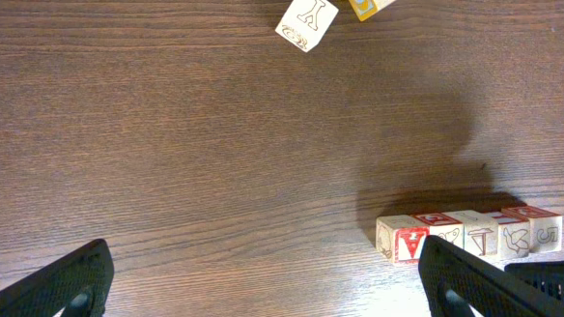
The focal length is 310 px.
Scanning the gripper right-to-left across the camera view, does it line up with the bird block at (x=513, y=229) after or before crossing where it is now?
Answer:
before
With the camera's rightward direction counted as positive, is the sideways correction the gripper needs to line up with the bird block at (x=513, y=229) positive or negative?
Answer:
positive
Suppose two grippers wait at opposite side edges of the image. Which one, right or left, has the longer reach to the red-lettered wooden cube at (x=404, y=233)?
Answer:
left
